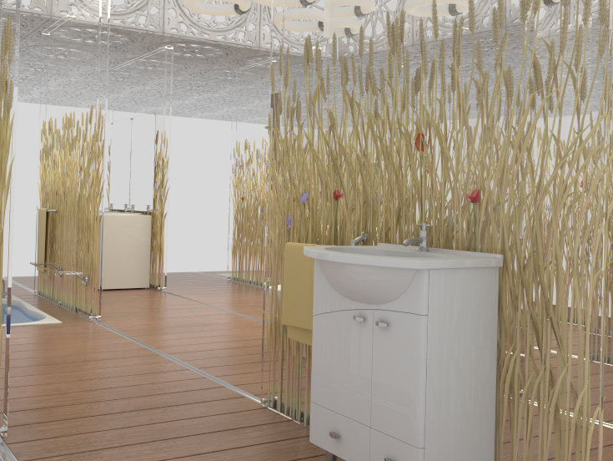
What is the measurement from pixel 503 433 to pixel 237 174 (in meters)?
6.91

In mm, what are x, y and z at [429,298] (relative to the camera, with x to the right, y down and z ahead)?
(362, 199, 2212)

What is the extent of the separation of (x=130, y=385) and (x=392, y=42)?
7.37ft

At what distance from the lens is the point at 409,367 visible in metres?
2.25

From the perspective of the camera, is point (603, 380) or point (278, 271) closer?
point (603, 380)

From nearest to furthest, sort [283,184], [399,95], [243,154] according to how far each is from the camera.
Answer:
[399,95]
[283,184]
[243,154]

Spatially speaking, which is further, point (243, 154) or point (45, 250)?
point (243, 154)

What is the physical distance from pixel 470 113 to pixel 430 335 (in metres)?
0.75

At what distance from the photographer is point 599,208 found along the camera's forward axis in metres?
2.07

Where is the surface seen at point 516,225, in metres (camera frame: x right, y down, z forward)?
(0.64, -0.02, 2.31)

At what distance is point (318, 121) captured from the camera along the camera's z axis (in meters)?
3.19

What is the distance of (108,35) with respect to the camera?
5728mm

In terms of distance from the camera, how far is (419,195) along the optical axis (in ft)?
8.73

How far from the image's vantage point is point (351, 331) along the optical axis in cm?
249

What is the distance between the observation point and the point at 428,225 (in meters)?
2.55

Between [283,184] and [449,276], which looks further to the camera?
[283,184]

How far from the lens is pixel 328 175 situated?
3.13 m

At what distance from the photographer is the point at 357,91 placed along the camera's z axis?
2961 millimetres

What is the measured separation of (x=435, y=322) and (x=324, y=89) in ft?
4.28

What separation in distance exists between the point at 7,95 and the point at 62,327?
2.93 m

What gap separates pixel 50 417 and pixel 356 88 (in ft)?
6.42

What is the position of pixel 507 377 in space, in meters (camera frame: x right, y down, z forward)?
(0.62, 0.45, 2.34)

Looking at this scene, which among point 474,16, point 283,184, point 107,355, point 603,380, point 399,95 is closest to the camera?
point 603,380
